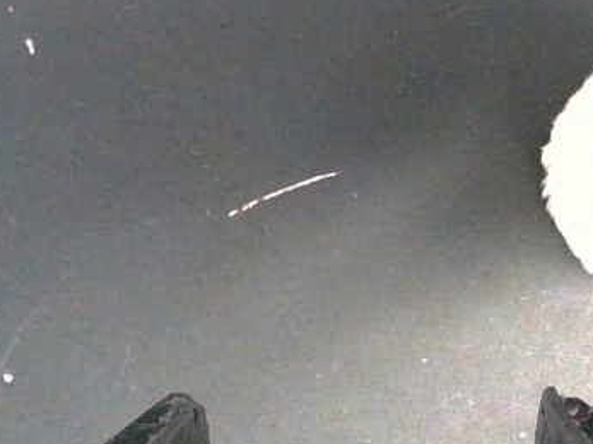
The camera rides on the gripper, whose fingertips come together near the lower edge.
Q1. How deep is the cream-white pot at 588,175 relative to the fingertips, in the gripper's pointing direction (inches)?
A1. Still 4.5 inches.

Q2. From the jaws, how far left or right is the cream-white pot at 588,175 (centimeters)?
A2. That's 6.2 centimeters to the right.

